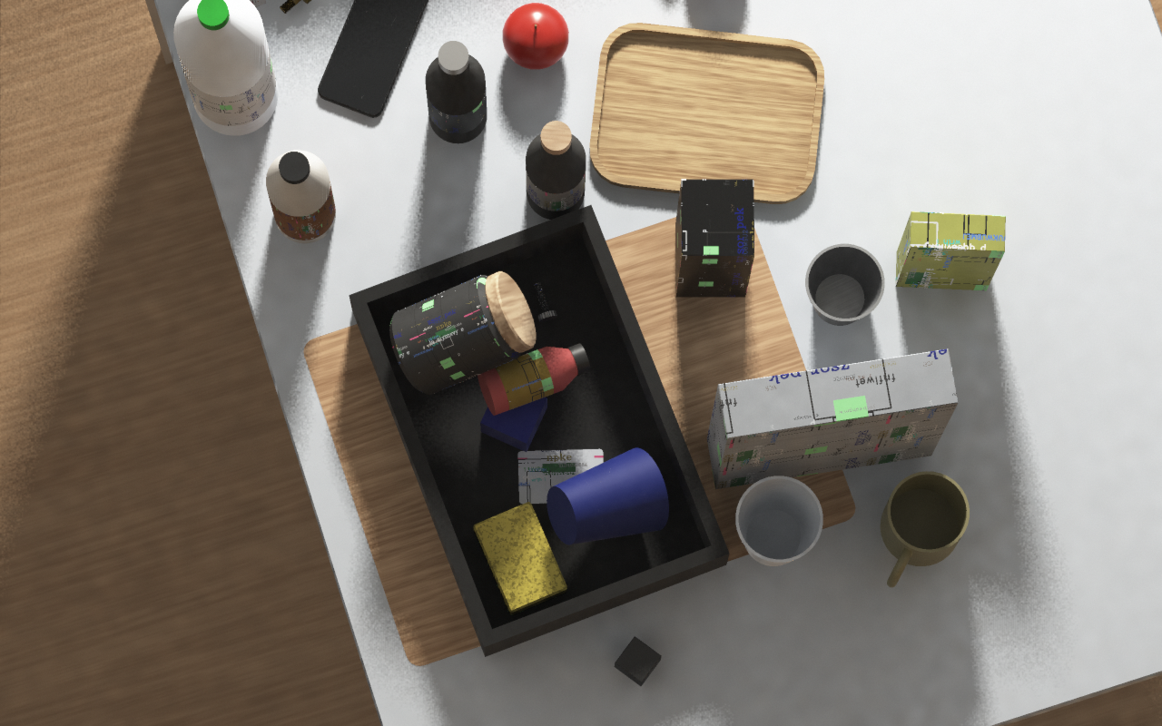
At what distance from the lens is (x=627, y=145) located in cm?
441.5

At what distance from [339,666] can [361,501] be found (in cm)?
72.6

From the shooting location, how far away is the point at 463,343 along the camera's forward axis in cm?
421.9

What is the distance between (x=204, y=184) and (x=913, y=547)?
125.4 cm

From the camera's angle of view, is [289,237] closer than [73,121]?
Yes

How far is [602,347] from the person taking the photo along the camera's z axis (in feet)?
14.350

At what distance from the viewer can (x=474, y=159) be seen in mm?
4414

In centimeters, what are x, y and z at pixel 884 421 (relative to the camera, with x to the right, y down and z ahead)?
(29.0, 5.6, 411.2)

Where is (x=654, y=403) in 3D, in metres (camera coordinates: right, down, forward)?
(0.074, 0.040, 4.292)

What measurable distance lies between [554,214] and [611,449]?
0.247 metres

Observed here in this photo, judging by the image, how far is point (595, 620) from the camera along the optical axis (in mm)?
4322

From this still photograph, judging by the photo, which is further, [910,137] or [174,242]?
[174,242]

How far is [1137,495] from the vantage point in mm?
4352

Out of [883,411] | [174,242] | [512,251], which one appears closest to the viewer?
[883,411]

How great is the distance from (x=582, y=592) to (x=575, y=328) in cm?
27.0

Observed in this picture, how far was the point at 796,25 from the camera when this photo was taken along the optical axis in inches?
175.00

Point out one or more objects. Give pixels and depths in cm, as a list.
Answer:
- sponge (520, 558): 430.2 cm
- bottle (300, 196): 423.9 cm

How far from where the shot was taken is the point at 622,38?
174.71 inches
